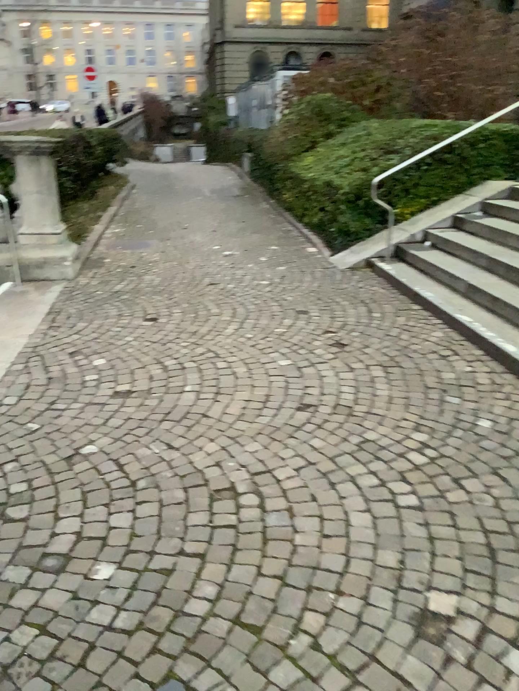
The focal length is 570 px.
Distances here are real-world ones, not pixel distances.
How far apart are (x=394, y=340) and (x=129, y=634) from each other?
10.1 ft

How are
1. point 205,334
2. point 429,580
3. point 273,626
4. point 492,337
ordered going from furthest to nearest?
point 205,334, point 492,337, point 429,580, point 273,626

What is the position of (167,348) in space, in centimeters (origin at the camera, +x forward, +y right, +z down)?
(430, -68, 8)

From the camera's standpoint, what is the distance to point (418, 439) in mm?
2998

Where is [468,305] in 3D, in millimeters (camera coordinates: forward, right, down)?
(4723, 1731, -272)

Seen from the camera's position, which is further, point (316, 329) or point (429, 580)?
point (316, 329)

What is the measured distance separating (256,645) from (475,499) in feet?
4.01

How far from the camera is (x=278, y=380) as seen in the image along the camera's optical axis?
372 cm

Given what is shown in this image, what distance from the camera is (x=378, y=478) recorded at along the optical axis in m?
2.67

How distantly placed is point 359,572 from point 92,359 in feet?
8.77

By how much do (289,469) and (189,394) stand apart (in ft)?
3.38

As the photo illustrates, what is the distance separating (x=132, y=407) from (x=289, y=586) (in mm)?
1683

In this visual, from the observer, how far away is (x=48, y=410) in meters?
3.39

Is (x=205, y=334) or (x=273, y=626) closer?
(x=273, y=626)

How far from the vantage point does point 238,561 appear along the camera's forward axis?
2.15m

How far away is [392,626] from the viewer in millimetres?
1852

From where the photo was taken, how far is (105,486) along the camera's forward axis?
2.65 m

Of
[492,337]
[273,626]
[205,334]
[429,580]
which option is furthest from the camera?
[205,334]

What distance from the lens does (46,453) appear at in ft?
9.62

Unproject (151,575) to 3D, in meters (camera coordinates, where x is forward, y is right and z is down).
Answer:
(2.10, -0.39, 0.87)

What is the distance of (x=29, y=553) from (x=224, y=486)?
2.79 ft

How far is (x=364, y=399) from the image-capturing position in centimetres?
346

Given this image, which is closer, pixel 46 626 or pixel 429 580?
pixel 46 626
